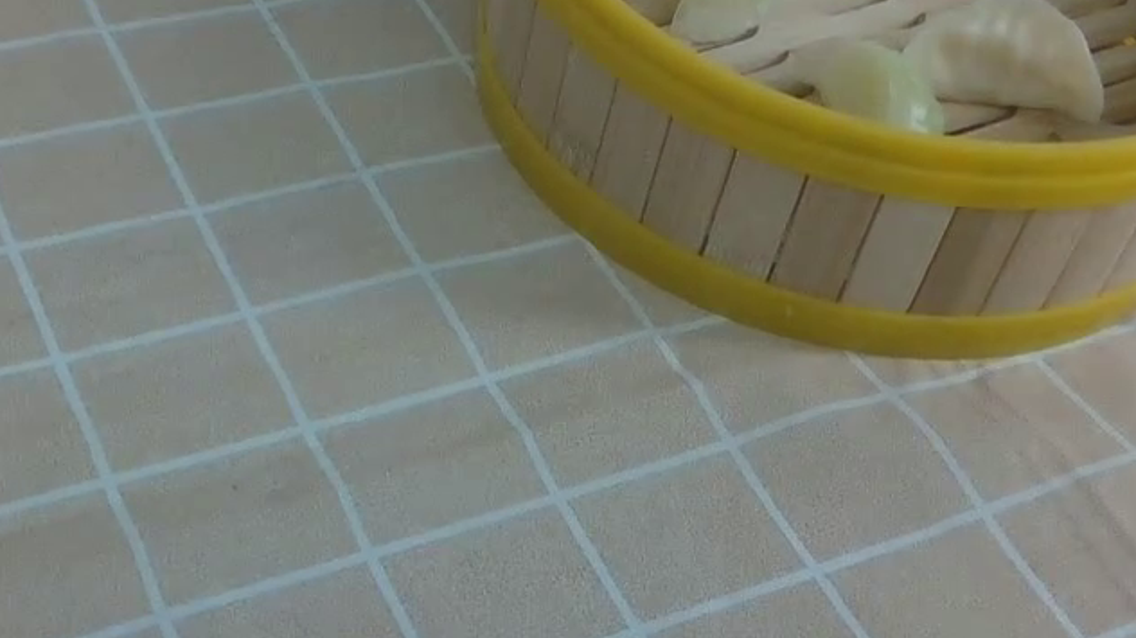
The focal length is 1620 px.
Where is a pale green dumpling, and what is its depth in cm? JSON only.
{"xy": [867, 81], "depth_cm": 40.7}
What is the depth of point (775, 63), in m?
0.45
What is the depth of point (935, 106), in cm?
40.7
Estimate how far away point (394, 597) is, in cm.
35.3
